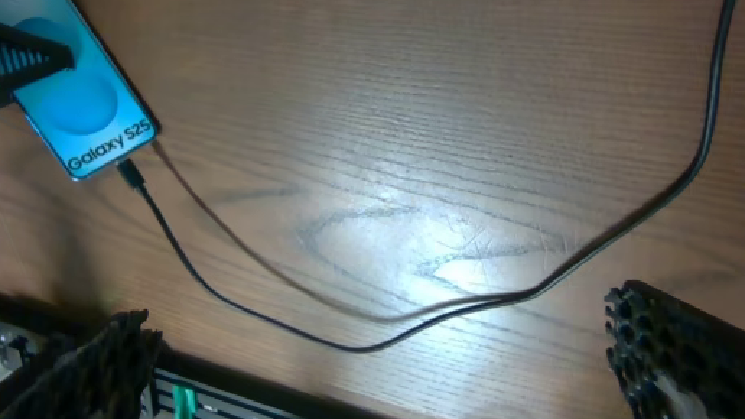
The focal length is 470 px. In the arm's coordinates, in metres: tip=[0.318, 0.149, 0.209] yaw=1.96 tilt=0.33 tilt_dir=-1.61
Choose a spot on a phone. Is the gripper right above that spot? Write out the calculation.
Phone: pixel (87, 114)
Where the gripper would land: (467, 124)
Offset right in the image ≈ -0.275 m
Offset up in the image ≈ -0.005 m (measured parallel to the ground, though from here the point appears above the landing spot)
Image right, in the arm's axes = (cos(yaw), sin(yaw)) = (cos(1.96), sin(1.96)) = (-0.379, 0.925)
Image up, in the arm's axes = (-sin(yaw), cos(yaw)) = (-0.925, -0.379)
Move = offset right * image right + offset up * image up = -0.275 * (-0.379, 0.925) + (-0.005) * (-0.925, -0.379) = (0.109, -0.252) m
New position = tip + move = (0.318, 0.149) + (0.109, -0.252) = (0.427, -0.103) m
Distance to move = sqrt(0.109^2 + (-0.252)^2) = 0.275 m
Lined up (within 0.02 m)? 0.275 >= 0.02, so no
